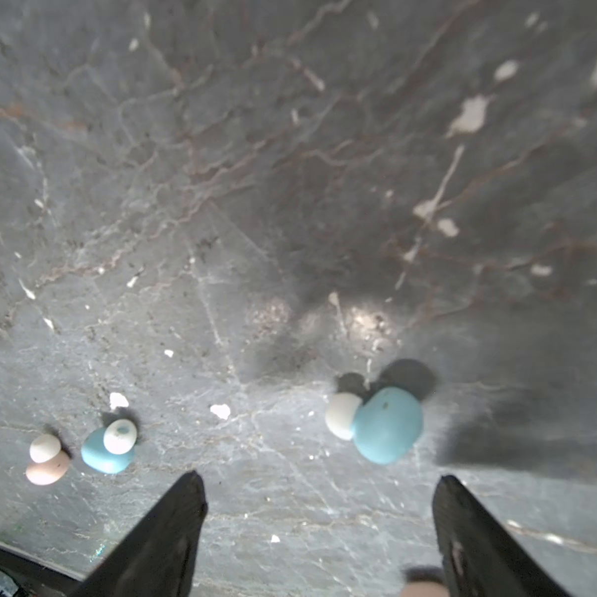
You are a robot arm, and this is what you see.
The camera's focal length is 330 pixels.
Prompt: After a pan to centre the pink earbud @ (46, 468) that goes twice as far as needed, on which side of centre does the pink earbud @ (46, 468) end up, left or right?
Response: Right

Prompt: If horizontal pixel positions are counted from the image's left edge, is the pink earbud @ (46, 468)'s value larger or smaller than the gripper's?
Response: Smaller

Prompt: To make 'the lone blue earbud @ (388, 427) is ___ the camera than the pink earbud @ (46, 468)' false, which would you put in the blank, closer to or farther from?
Response: Farther from

